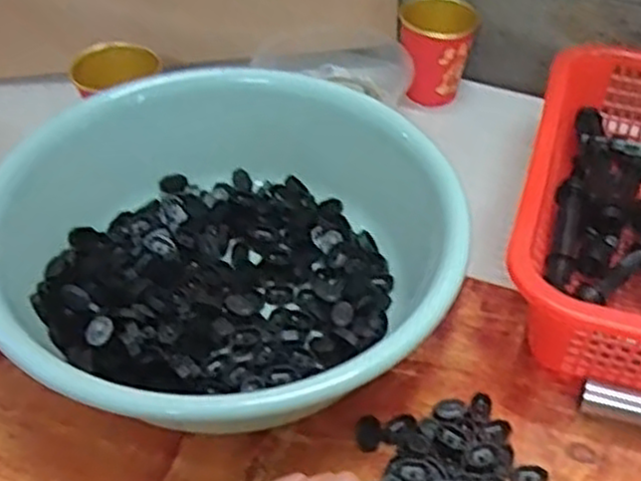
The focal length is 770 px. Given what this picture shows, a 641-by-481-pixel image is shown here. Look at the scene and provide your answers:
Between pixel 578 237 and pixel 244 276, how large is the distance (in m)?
0.252

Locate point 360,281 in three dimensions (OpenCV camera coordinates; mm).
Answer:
(29, 29, 546)

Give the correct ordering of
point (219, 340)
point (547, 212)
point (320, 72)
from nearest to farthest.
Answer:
point (219, 340) < point (547, 212) < point (320, 72)

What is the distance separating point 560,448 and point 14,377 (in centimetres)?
35.6

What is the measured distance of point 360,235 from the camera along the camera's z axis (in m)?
0.582

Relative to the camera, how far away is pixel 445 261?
46.1cm

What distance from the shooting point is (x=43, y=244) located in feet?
1.759

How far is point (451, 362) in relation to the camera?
1.712 feet

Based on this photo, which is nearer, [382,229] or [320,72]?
[382,229]

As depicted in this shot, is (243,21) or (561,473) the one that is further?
(243,21)

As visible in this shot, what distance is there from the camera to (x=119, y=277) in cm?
53.4

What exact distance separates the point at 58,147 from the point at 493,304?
1.070 feet

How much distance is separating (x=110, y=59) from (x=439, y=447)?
43.2 centimetres

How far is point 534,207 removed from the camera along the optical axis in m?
0.504

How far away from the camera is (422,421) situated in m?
0.478

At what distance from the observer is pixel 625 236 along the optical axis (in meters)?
0.591

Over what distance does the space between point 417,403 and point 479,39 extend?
0.399 metres

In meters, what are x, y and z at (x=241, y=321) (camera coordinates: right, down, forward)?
(-0.054, 0.055, 0.523)

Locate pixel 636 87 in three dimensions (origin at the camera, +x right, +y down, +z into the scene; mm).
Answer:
(276, -134, 664)

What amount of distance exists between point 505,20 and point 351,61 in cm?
15.1

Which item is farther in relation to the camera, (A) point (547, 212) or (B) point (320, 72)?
(B) point (320, 72)

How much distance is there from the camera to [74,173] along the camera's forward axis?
560 millimetres

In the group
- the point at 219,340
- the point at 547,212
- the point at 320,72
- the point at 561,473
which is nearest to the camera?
the point at 561,473
